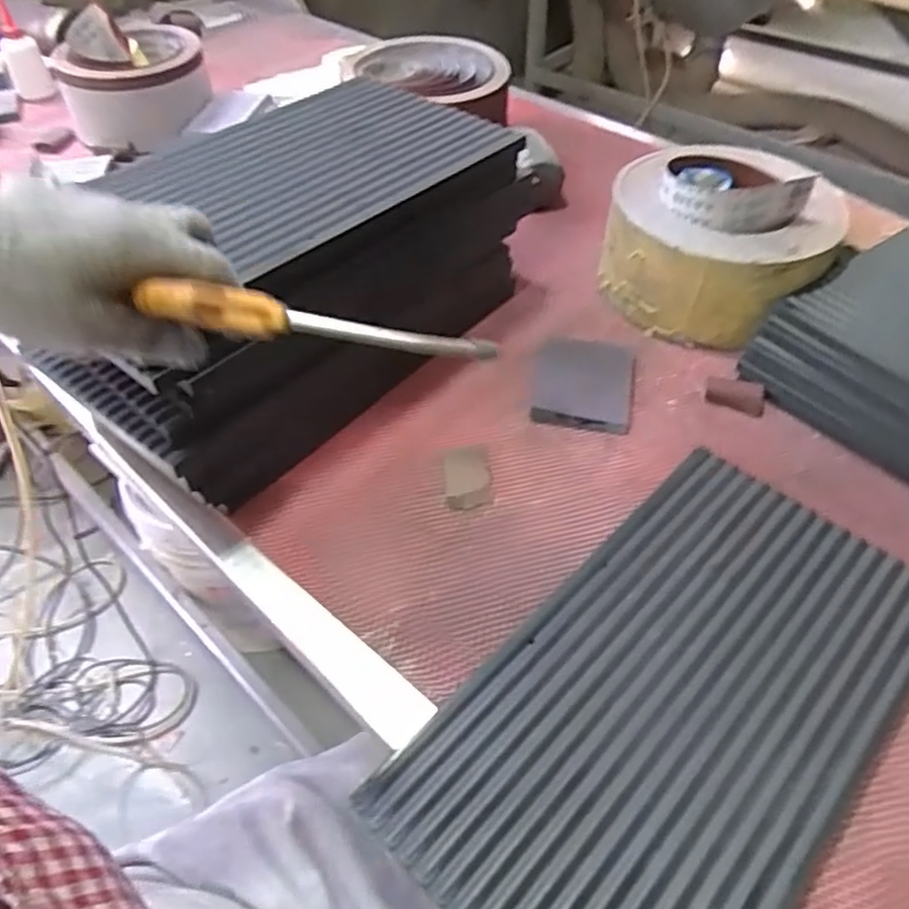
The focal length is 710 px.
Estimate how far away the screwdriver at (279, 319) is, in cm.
32.5
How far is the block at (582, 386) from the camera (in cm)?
73.7
